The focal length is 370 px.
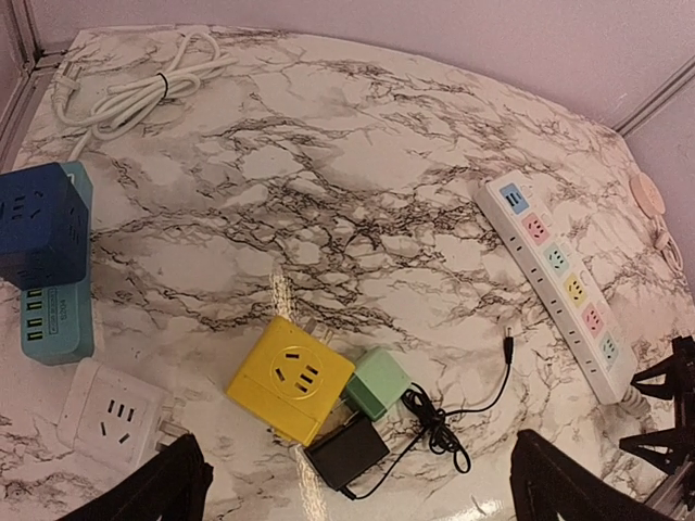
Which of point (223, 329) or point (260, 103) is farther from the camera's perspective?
point (260, 103)

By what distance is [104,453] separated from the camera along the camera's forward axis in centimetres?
15.3

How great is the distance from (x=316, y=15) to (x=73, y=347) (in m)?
0.474

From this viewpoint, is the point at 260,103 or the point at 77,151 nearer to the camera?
the point at 77,151

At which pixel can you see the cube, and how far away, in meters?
[291, 380], 0.205 meters

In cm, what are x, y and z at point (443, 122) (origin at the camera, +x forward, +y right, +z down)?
(44.4, 11.6, -19.0)

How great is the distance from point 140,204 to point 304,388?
20.8 centimetres

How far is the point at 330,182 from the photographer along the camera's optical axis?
0.344 metres

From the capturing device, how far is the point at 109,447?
0.155 metres

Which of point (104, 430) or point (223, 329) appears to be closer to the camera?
point (104, 430)

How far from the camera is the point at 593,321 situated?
0.355 m

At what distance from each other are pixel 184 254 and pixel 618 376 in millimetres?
468

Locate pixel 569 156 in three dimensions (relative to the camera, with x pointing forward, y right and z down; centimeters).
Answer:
(53.9, 37.1, -19.1)

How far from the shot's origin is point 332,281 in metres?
0.305

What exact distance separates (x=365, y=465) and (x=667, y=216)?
87.8cm

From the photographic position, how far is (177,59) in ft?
1.005

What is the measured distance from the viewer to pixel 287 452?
0.239 meters

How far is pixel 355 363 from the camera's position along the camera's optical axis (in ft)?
0.913
